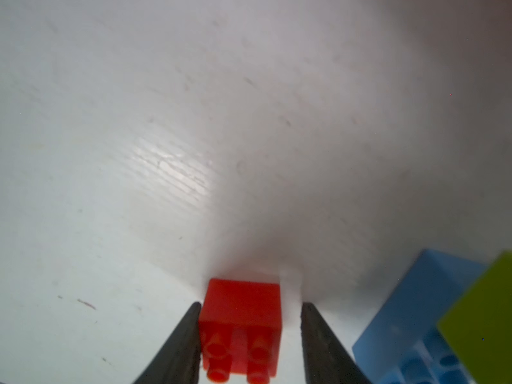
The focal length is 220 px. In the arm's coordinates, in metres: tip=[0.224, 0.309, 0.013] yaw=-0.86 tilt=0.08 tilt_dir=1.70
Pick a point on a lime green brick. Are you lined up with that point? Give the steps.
Lime green brick: at (501, 343)
Where the gripper would land: (247, 316)
Offset right in the image ≈ 0.067 m
Offset up in the image ≈ 0.029 m, after correcting for the viewing angle (in raw pixels, the point is below the landing spot)
Image right, in the arm's axes = (cos(yaw), sin(yaw)) = (cos(-0.86), sin(-0.86)) = (0.652, -0.758)
Image up, in the arm's axes = (-sin(yaw), cos(yaw)) = (0.758, 0.652)
Move = offset right × image right + offset up × image up = 0.067 × (0.652, -0.758) + 0.029 × (0.758, 0.652) = (0.066, -0.032) m
Target = tip + move = (0.224, 0.309) + (0.066, -0.032) = (0.290, 0.277) m
Distance to move = √(0.066² + (-0.032)²) = 0.073 m
Lined up (within 0.02 m)? 0.073 ≥ 0.02, so no
